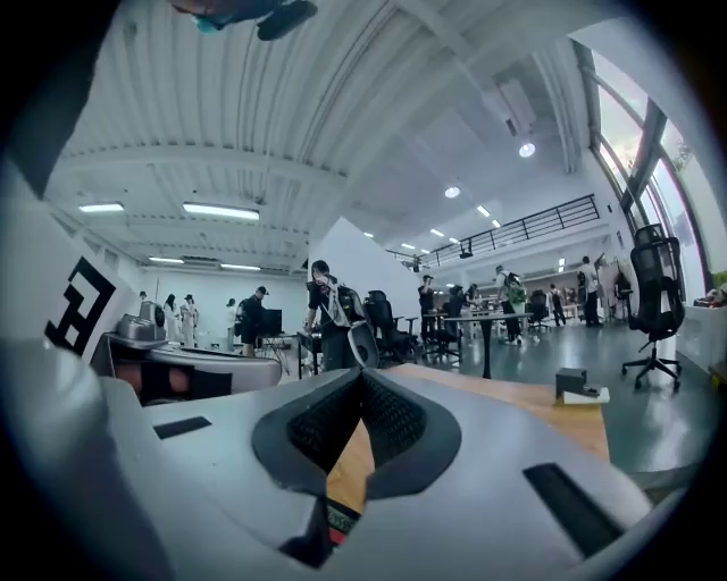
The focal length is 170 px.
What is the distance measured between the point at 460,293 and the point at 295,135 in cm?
297.9

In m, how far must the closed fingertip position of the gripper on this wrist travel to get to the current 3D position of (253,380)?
0.080

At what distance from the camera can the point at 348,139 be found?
5.051 feet

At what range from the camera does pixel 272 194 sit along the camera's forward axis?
7.592 feet

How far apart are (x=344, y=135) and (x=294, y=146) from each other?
581mm

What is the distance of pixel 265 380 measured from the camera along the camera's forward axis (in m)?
0.116

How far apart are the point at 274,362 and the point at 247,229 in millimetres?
4012

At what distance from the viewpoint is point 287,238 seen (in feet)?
11.643

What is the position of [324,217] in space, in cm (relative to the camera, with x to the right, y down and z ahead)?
(-67.4, -118.9, 279.3)

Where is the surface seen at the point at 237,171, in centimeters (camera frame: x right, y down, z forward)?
(-168.6, -153.9, 173.7)

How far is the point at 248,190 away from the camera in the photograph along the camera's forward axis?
2.113m

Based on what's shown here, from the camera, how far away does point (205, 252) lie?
371.2 cm

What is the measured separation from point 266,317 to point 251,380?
11.252 ft

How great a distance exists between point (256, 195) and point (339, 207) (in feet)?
4.478

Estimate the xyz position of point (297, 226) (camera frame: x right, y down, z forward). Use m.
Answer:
(-1.384, -1.249, 3.333)

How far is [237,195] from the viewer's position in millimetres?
2172

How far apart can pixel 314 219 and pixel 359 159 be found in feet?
5.535

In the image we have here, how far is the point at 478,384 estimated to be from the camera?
0.622 m

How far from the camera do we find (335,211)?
2533 millimetres
